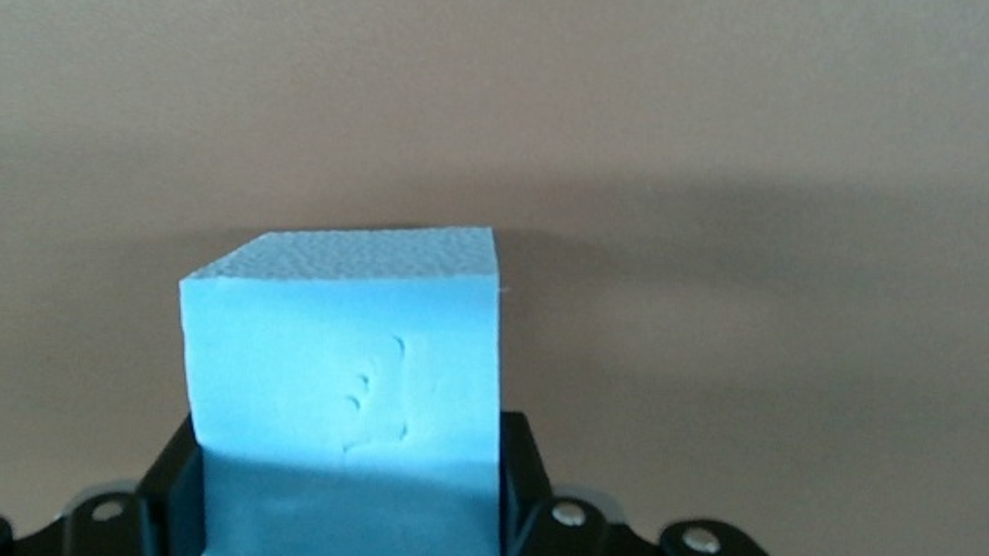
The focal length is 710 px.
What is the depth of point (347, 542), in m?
0.136
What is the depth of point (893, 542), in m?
0.217
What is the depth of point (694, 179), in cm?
20.2
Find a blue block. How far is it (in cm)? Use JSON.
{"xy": [342, 349], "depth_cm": 13.2}
